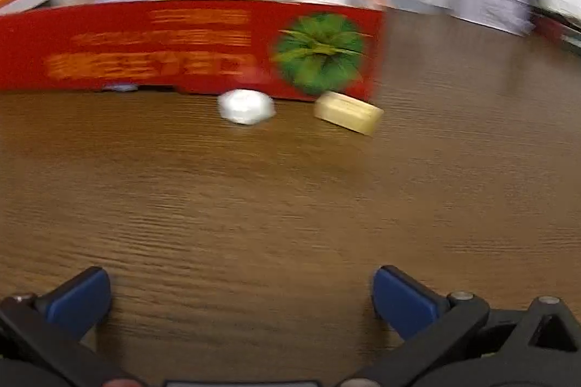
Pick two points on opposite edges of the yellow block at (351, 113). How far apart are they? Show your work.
True span ≈ 4.2 cm
Opposite edges: (315, 101), (377, 123)
Span in pixels = √((377 - 315)² + (123 - 101)²) = 66 px
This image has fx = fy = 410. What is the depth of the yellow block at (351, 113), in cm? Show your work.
Distance = focal length · true span / span in pixels = 410 · 4.2 / 66 = 26.1 cm
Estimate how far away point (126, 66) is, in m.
0.278
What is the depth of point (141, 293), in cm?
15.4
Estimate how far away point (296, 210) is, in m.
0.192
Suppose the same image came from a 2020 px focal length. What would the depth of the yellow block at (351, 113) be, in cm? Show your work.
Distance = focal length · true span / span in pixels = 2020 · 4.2 / 66 = 128.5 cm
